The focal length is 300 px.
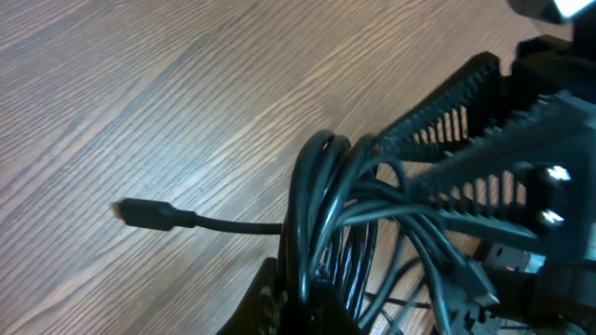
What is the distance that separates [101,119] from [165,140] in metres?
0.066

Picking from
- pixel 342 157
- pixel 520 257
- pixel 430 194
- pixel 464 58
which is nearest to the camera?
pixel 342 157

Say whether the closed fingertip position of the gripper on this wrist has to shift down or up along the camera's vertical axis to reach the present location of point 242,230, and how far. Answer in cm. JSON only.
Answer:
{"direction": "down", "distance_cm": 3.7}

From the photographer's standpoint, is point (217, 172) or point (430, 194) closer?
point (430, 194)

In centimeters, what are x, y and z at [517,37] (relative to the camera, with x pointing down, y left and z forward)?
(-26.8, -44.8, 61.3)

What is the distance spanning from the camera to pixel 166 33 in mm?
364

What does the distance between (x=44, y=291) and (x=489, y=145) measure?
36.8 cm

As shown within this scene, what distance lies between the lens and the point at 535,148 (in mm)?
103

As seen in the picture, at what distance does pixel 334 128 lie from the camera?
0.418 metres

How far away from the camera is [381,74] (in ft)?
1.533

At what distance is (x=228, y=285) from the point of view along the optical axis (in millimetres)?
331

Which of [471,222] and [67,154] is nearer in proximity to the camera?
[471,222]

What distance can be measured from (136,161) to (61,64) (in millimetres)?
129

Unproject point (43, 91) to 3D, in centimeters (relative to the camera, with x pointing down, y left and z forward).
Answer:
(-7.9, 26.3, 30.8)

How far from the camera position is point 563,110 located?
10.2cm

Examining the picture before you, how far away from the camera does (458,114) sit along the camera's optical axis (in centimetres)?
17.5

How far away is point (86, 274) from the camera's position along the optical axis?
0.289 m

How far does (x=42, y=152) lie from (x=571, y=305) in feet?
1.762

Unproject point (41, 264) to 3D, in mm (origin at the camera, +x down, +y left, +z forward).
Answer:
(90, 240, 279)

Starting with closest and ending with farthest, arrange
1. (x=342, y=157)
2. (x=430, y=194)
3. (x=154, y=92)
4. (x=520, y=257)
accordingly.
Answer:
1. (x=342, y=157)
2. (x=430, y=194)
3. (x=154, y=92)
4. (x=520, y=257)

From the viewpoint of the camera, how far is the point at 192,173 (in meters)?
0.342

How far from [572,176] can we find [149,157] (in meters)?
0.343

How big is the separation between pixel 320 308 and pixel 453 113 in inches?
5.84

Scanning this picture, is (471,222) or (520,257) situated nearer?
(471,222)

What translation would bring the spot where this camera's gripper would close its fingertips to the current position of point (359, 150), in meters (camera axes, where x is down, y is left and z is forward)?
(-0.040, -0.022, 0.011)

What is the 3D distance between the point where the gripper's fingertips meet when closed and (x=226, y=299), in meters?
0.268

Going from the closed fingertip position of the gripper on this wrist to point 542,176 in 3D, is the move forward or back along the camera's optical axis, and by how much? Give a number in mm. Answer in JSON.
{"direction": "forward", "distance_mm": 17}
